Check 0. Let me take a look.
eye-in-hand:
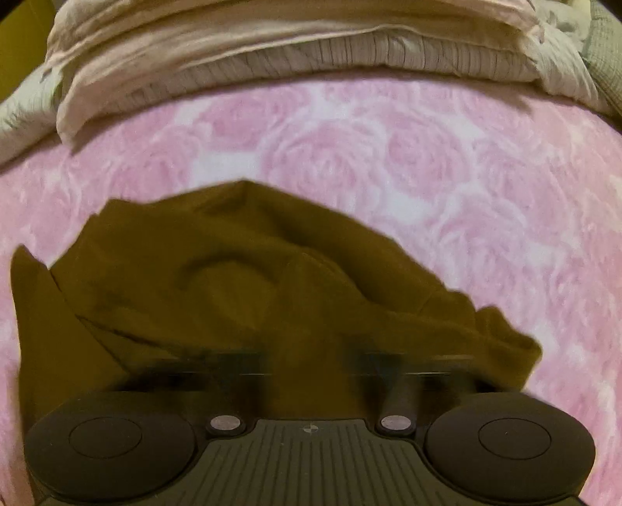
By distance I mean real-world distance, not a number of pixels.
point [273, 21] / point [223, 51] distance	8.2 cm
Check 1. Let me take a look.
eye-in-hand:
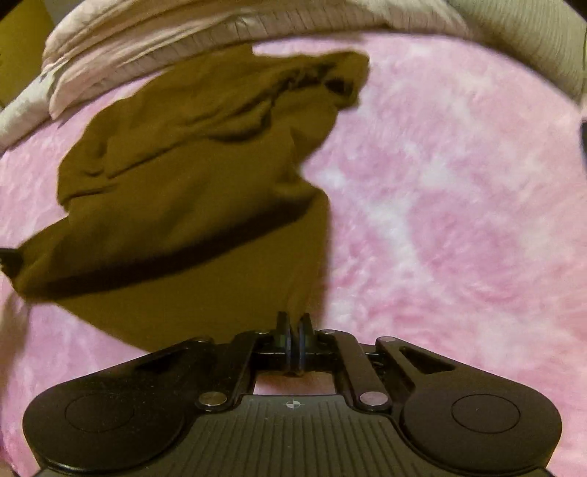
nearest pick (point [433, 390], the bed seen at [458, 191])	point [433, 390]
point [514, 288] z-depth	16.9 cm
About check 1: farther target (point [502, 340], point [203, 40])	point [203, 40]
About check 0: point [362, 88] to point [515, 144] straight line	20.7 cm
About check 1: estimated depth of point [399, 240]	20.4 cm
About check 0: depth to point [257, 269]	19.3 cm
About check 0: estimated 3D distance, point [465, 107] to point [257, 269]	33.5 cm
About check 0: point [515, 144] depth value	26.6 cm
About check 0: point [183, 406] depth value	6.0 cm
